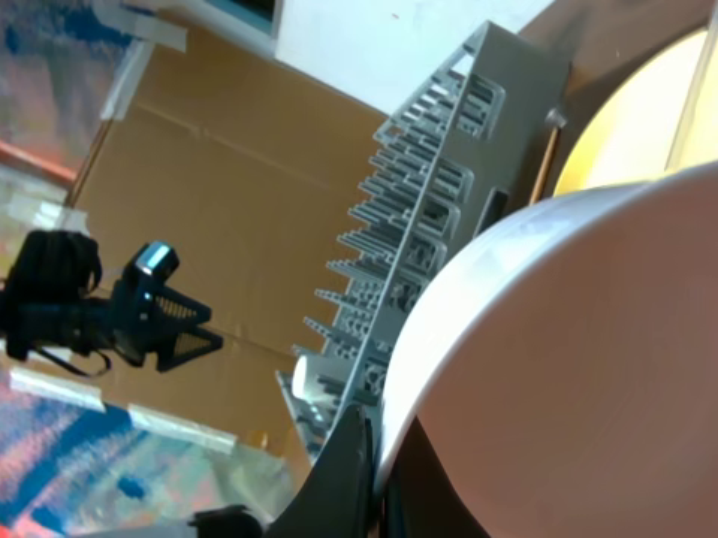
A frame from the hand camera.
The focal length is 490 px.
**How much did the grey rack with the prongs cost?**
I can't tell what the rack cost from a photo.

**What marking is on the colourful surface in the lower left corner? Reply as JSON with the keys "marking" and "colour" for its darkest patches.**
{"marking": "paint-like streaks and blotches", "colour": "blue"}

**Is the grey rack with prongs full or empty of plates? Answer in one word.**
Empty

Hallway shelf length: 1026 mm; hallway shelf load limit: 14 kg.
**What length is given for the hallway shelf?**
1026 mm

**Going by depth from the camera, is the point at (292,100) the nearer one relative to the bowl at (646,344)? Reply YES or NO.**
NO.

